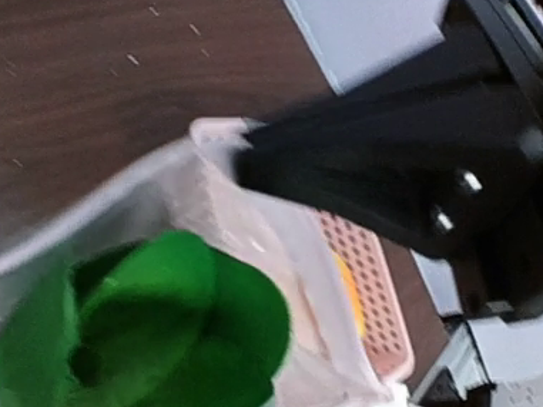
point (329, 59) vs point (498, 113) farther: point (329, 59)
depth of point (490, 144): 10.6 centimeters
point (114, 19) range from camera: 49.3 centimeters
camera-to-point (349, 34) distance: 73.8 centimeters
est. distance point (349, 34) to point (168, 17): 31.8 centimeters
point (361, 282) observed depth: 53.3 centimeters
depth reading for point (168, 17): 54.9 centimeters
